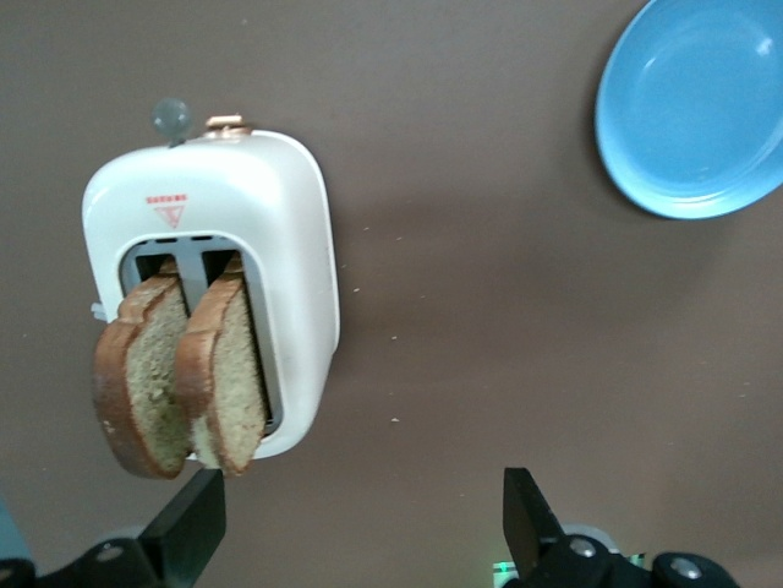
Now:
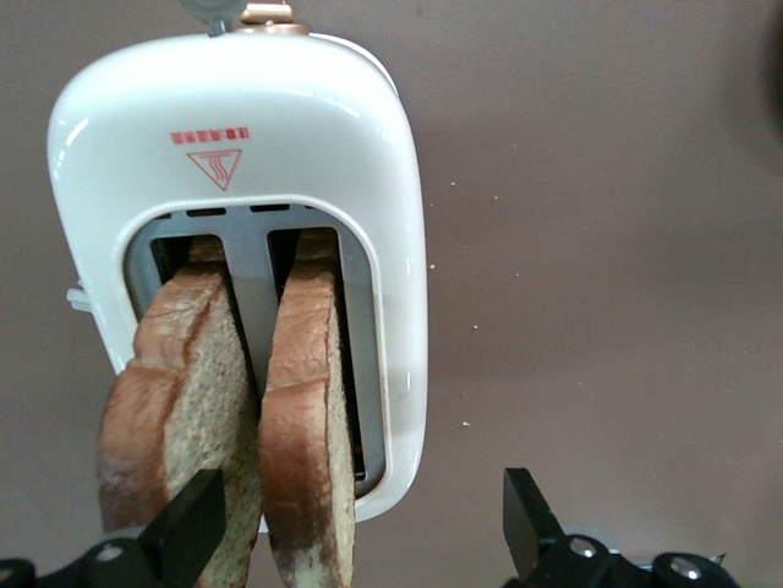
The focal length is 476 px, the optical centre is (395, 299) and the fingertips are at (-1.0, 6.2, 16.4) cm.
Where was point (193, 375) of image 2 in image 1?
[149, 329]
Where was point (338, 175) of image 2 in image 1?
[237, 219]
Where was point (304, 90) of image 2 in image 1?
[216, 174]
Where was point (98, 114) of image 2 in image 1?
[108, 188]
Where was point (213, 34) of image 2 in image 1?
[171, 146]
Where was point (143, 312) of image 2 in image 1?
[126, 297]
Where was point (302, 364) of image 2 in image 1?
[206, 322]
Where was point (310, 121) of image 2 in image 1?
[220, 190]
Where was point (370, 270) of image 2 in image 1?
[259, 273]
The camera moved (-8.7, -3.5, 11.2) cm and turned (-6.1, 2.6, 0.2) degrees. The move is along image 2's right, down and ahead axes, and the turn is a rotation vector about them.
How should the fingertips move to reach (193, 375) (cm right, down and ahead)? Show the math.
Same point in image 1: (149, 329)
Lens distortion: small
Corrected for the turn = (149, 329) rotated by (6.1, -2.6, -0.2) degrees = (121, 279)
Shift in y = 279 − 375 = -96 px
Pixels from centre = 279 − 299 = -20 px
Depth = (focal length × move down − pixels from centre × move ahead) / shift = (476 × (-3.5) − (-20) × 11.2) / (-96) = (-1666 − (-224)) / (-96) = -1442 / (-96) = 15.0 cm
Right of the camera = (x − centre x) × depth / focal length = (193 − 395) × 15.0 / 476 = -6.4 cm
Down from the camera = (y − centre y) × depth / focal length = (375 − 299) × 15.0 / 476 = 2.4 cm
Offset = (right, down, depth) − fingertips = (-6.4, 2.4, 15.0) − (-1.0, 6.2, 16.4) = (-5.4, -3.8, -1.4) cm
If I closed now, would that point be between the fingertips? no
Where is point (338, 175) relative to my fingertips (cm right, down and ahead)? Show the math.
Same point in image 1: (237, 219)
Lens distortion: small
Corrected for the turn = (237, 219) rotated by (6.1, -2.6, -0.2) degrees = (208, 165)
Shift in x = 208 − 338 = -130 px
Pixels from centre = 208 − 395 = -187 px
Depth = (focal length × move right − pixels from centre × move ahead) / shift = (476 × (-8.7) − (-187) × 11.2) / (-130) = (-4141.2 − (-2094.4)) / (-130) = -2046.8 / (-130) = 15.7 cm
Right of the camera = (x − centre x) × depth / focal length = (338 − 395) × 15.7 / 476 = -1.9 cm
Down from the camera = (y − centre y) × depth / focal length = (175 − 299) × 15.7 / 476 = -4.1 cm
Offset = (right, down, depth) − fingertips = (-1.9, -4.1, 15.7) − (-1.0, 6.2, 16.4) = (-0.9, -10.3, -0.7) cm
If I closed now, would that point be between the fingertips? no
